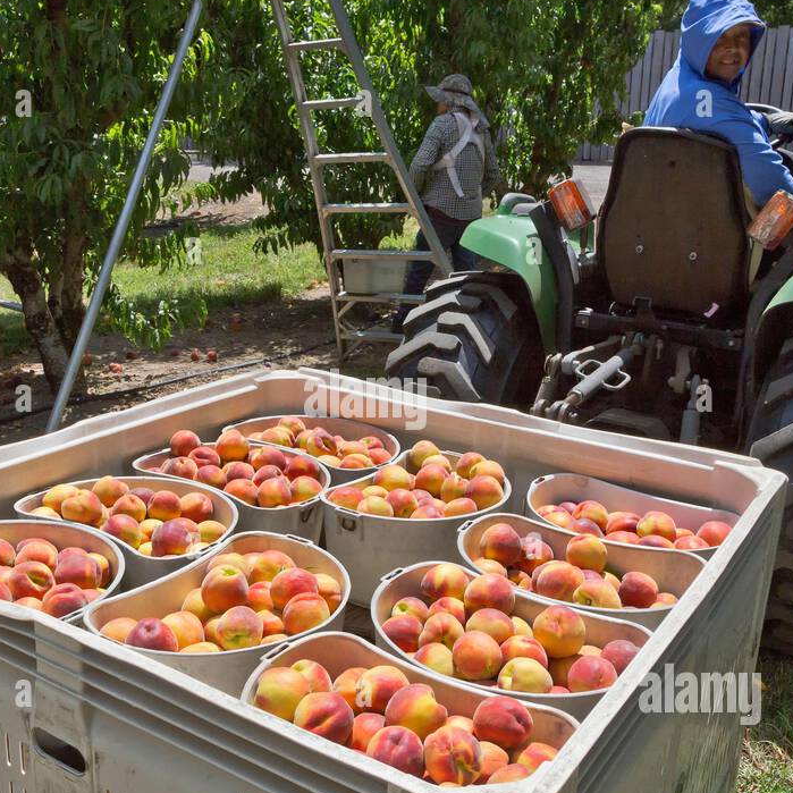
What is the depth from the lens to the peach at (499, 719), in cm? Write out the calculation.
Opposite edges: (472, 722), (533, 722)
True size across the view ≈ 9.1 cm
Apparent size = 533 - 472 = 61 px
Focal length ≈ 990 px
Depth = focal length · true size / apparent size = 990 · 9.1 / 61 = 147.7 cm
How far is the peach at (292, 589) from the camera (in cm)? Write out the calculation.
Opposite edges: (270, 597), (316, 577)
True size across the view ≈ 9.5 cm
Apparent size = √((316 - 270)² + (597 - 577)²) = 50 px
Depth = focal length · true size / apparent size = 990 · 9.5 / 50 = 188.1 cm
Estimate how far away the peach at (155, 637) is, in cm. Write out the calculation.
Opposite edges: (125, 639), (178, 645)
True size across the view ≈ 9.0 cm
Apparent size = √((178 - 125)² + (645 - 639)²) = 53 px
Depth = focal length · true size / apparent size = 990 · 9.0 / 53 = 168.1 cm
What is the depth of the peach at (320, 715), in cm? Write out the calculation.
Opposite edges: (293, 718), (354, 718)
True size across the view ≈ 9.3 cm
Apparent size = 354 - 293 = 61 px
Depth = focal length · true size / apparent size = 990 · 9.3 / 61 = 150.9 cm
